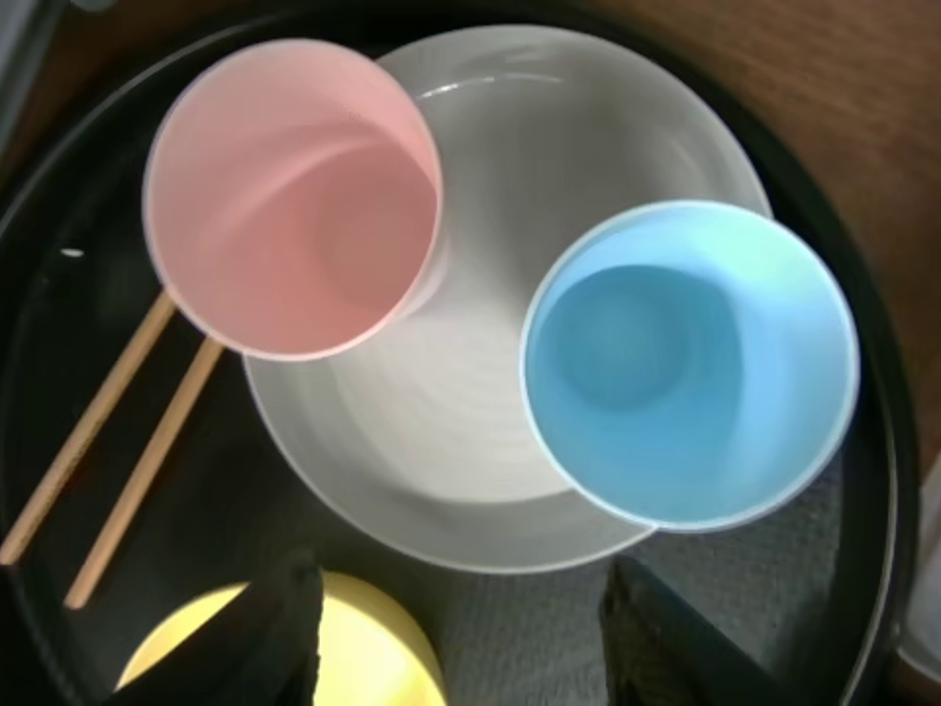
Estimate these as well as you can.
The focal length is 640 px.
Projected onto the approach axis, the distance from the fingertips to the blue cup at pixel (691, 350) comes to 134mm.
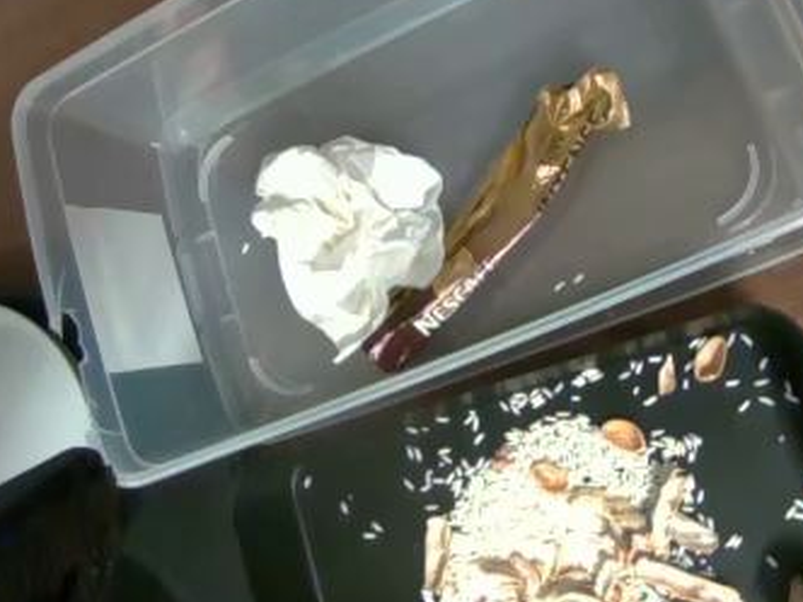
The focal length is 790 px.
Projected onto the approach axis, the distance from the fingertips to the white tissue comes to 249mm.
